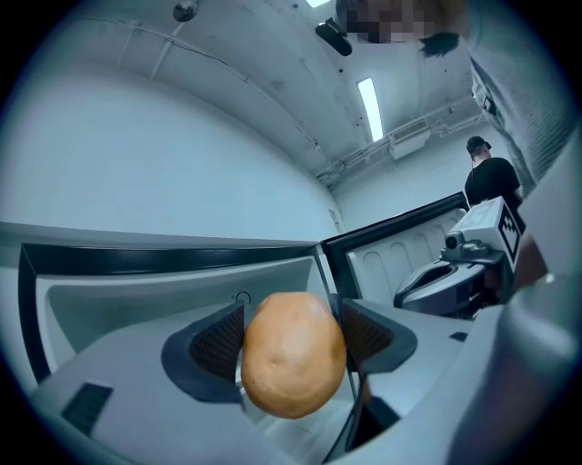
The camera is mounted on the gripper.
Which object lies further away from the lens, the spot at <346, 163> or the spot at <333, 189>? Answer: I think the spot at <333, 189>.
Let me know the depth of the spot at <284, 331>. In millimetres, please. Answer: Close to 65 mm.
Relative to the camera, is the spot at <192, 278> farther off than the spot at <385, 317>? Answer: yep
Is the spot at <354, 186> less than 1600 mm away from where the picture was taken? Answer: nope
From the spot at <284, 331>, how far is the spot at <354, 186>? In millimetres, please. Answer: Approximately 3563 mm.
For the log: distance between the spot at <385, 317> and the spot at <333, 189>? In millimetres, please. Answer: Just about 3686 mm.
